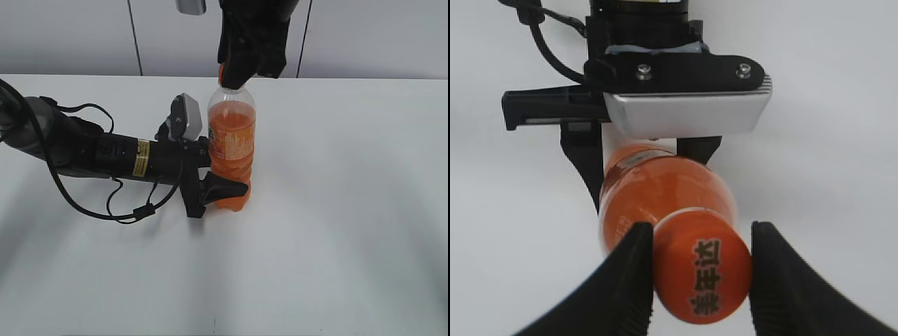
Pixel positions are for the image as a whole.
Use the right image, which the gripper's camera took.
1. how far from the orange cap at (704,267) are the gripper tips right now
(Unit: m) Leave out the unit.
0.014
